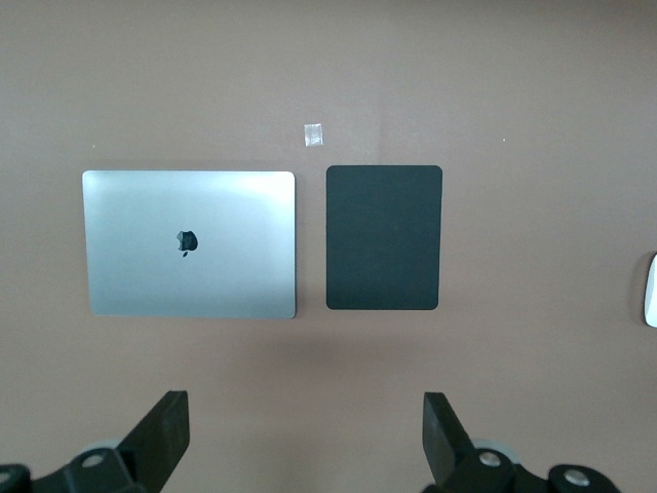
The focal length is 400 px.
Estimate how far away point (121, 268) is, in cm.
57.9
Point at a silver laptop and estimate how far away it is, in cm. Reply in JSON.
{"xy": [186, 243], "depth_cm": 57.1}
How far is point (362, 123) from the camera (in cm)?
55.1
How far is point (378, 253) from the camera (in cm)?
57.2
